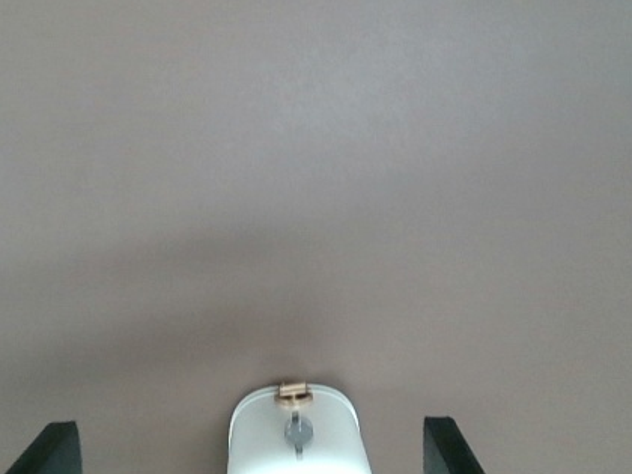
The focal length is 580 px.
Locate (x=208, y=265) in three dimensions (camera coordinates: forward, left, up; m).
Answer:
(0.597, 0.111, -0.029)

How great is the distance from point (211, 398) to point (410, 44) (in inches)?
16.44

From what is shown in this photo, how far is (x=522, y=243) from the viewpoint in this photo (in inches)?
24.11

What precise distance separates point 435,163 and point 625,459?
0.393 m

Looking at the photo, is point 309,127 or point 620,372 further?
point 620,372

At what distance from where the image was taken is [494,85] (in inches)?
23.04

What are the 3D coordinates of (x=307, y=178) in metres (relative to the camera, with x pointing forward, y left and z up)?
(0.589, 0.009, 0.060)

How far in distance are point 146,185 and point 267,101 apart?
0.485 feet

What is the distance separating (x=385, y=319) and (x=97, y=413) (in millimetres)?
322

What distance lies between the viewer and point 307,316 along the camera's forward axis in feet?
2.005

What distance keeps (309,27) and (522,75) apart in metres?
0.219

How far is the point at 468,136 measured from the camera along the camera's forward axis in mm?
592

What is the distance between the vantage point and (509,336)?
627 mm

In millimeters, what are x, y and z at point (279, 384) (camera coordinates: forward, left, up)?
(620, 40, -156)

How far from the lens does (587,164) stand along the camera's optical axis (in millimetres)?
604

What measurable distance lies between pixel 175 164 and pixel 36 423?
12.39 inches

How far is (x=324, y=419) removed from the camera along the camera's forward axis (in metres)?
0.543

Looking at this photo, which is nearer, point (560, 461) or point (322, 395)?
point (322, 395)

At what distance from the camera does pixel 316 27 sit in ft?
1.859

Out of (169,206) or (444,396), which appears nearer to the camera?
(169,206)

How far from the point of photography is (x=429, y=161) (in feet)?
1.947
